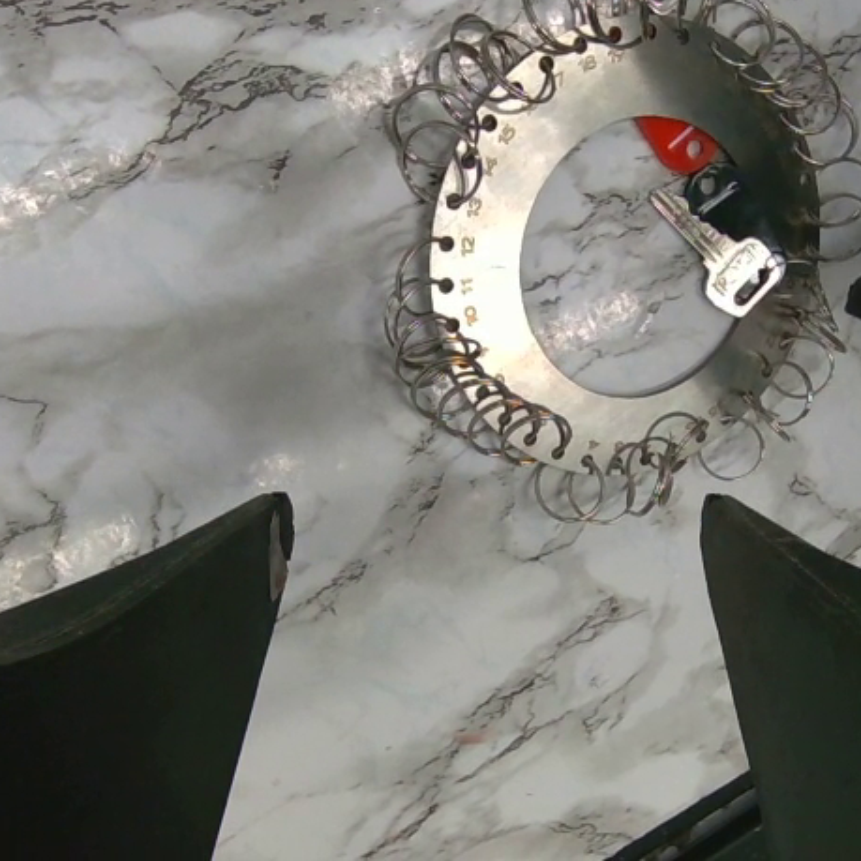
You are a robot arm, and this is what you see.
- Give the horizontal direction the silver key has to move in to be centred in the image.
- Left
- From the gripper, is the red tag toward the left or right edge of the image?
- Right
- Does forward motion of 8 in put the gripper's fingertips on the far side of the point level with the red tag?
- Yes
